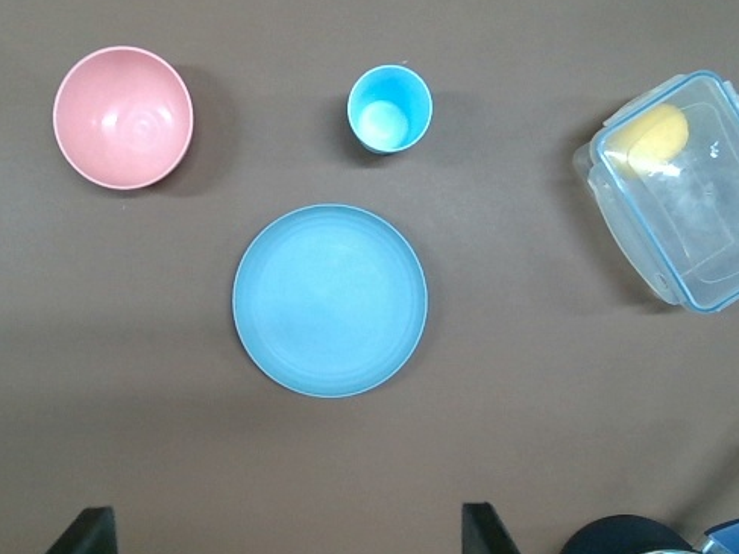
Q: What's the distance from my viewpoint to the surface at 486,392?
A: ~0.637 metres.
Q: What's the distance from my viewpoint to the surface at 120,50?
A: ~0.561 metres.
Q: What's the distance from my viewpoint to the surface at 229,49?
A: ~0.610 metres.
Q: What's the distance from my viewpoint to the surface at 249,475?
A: ~0.625 metres.
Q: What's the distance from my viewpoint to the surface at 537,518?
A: ~0.644 metres.
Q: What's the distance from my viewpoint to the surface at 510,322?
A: ~0.636 metres.
